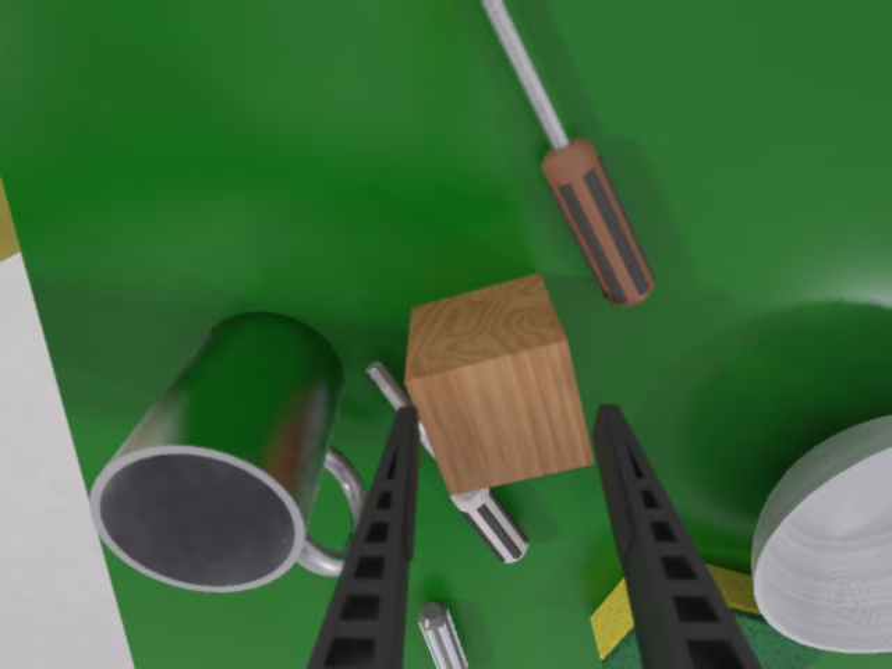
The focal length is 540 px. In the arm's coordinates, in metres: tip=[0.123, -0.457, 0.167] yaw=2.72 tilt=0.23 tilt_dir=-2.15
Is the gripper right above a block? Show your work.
Block: at (495, 386)
Going straight down, the gripper lands at: (483, 282)
Gap right in the image ≈ 0.000 m
Gap up in the image ≈ -0.014 m
Image right, in the arm's axes = (cos(yaw), sin(yaw)) = (cos(2.72), sin(2.72)) = (-0.912, 0.409)
Image up, in the arm's axes = (-sin(yaw), cos(yaw)) = (-0.409, -0.912)
Move = gap right × image right + gap up × image up = 0.000 × (-0.912, 0.409) + (-0.014) × (-0.409, -0.912) = (0.006, 0.013) m
New position = tip + move = (0.123, -0.457) + (0.006, 0.013) = (0.129, -0.444) m
Distance to move = √(0.006² + 0.013²) = 0.014 m
Lined up (within 0.02 m)? 0.014 < 0.02, so yes
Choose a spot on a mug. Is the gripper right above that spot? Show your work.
Mug: at (245, 420)
Going straight down, the gripper lands at: (483, 282)
Gap right in the image ≈ -0.082 m
Gap up in the image ≈ -0.014 m
Image right, in the arm's axes = (cos(yaw), sin(yaw)) = (cos(2.72), sin(2.72)) = (-0.912, 0.409)
Image up, in the arm's axes = (-sin(yaw), cos(yaw)) = (-0.409, -0.912)
Move = gap right × image right + gap up × image up = -0.082 × (-0.912, 0.409) + (-0.014) × (-0.409, -0.912) = (0.081, -0.021) m
New position = tip + move = (0.123, -0.457) + (0.081, -0.021) = (0.204, -0.478) m
Distance to move = √(0.081² + (-0.021)²) = 0.084 m
Lined up (within 0.02 m)? 0.084 ≥ 0.02, so no
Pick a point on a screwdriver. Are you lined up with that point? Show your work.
Screwdriver: at (579, 183)
Going straight down, the gripper lands at: (483, 282)
Gap right in the image ≈ 0.031 m
Gap up in the image ≈ 0.045 m
Image right, in the arm's axes = (cos(yaw), sin(yaw)) = (cos(2.72), sin(2.72)) = (-0.912, 0.409)
Image up, in the arm's axes = (-sin(yaw), cos(yaw)) = (-0.409, -0.912)
Move = gap right × image right + gap up × image up = 0.031 × (-0.912, 0.409) + 0.045 × (-0.409, -0.912) = (-0.047, -0.028) m
New position = tip + move = (0.123, -0.457) + (-0.047, -0.028) = (0.076, -0.485) m
Distance to move = √((-0.047)² + (-0.028)²) = 0.055 m
Lined up (within 0.02 m)? 0.055 ≥ 0.02, so no
